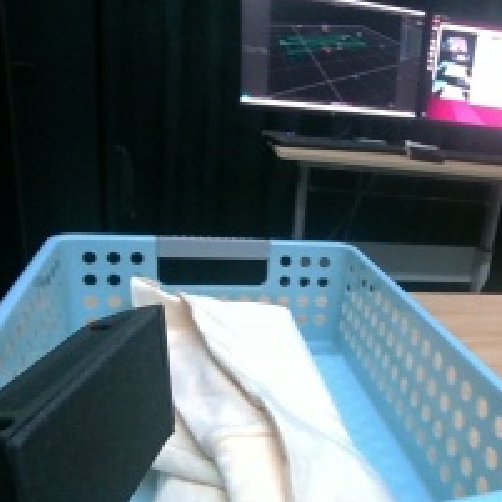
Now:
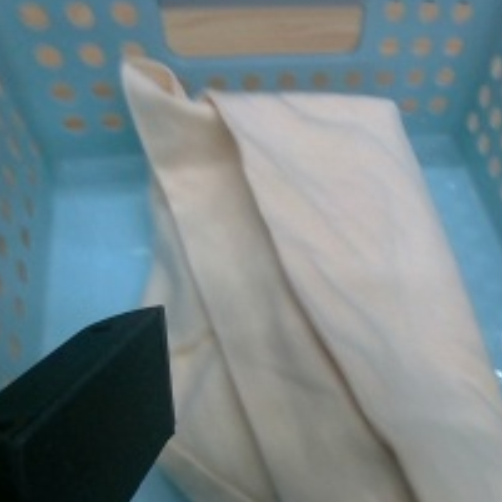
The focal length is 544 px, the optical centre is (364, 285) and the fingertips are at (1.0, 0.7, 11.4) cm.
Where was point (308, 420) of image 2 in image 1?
[215, 406]
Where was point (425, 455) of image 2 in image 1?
[283, 412]
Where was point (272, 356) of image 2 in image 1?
[198, 389]
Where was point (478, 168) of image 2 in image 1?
[350, 355]
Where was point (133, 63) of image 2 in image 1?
[138, 278]
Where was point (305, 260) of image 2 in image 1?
[226, 350]
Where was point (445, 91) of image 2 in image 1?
[323, 310]
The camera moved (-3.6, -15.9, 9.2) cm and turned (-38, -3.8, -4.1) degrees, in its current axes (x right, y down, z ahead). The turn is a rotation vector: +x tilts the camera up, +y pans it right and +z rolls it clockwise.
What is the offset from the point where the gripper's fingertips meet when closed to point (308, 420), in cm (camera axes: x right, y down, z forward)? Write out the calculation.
In image 1: (215, 406)
Lens distortion: small
Without the rotation = (215, 406) rotated by (38, 3.8, 4.1) degrees = (248, 16)
Shift in y = 16 - 420 = -404 px
Pixels from centre = 16 - 285 = -269 px
Depth = (focal length × move down - pixels from centre × move ahead) / shift = (544 × (-15.9) - (-269) × 9.2) / (-404) = (-8649.6 - (-2474.8)) / (-404) = -6174.8 / (-404) = 15.3 cm
Right of the camera = (x - centre x) × depth / focal length = (308 - 364) × 15.3 / 544 = -1.6 cm
Down from the camera = (y - centre y) × depth / focal length = (420 - 285) × 15.3 / 544 = 3.8 cm
From the fingertips = (right, down, depth) - fingertips = (-1.6, 3.8, 15.3) - (1.0, 0.7, 11.4) = (-2.6, 3.1, 3.9) cm
Between the fingers? no
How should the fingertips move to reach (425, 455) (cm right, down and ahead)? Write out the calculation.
In image 1: (283, 412)
Lens distortion: small
Without the rotation = (283, 412) rotated by (38, 3.8, 4.1) degrees = (321, 28)
Shift in y = 28 - 455 = -427 px
Pixels from centre = 28 - 285 = -257 px
Depth = (focal length × move down - pixels from centre × move ahead) / shift = (544 × (-15.9) - (-257) × 9.2) / (-427) = (-8649.6 - (-2364.4)) / (-427) = -6285.2 / (-427) = 14.7 cm
Right of the camera = (x - centre x) × depth / focal length = (425 - 364) × 14.7 / 544 = 1.6 cm
Down from the camera = (y - centre y) × depth / focal length = (455 - 285) × 14.7 / 544 = 4.6 cm
From the fingertips = (right, down, depth) - fingertips = (1.6, 4.6, 14.7) - (1.0, 0.7, 11.4) = (0.6, 3.9, 3.3) cm
Between the fingers? no
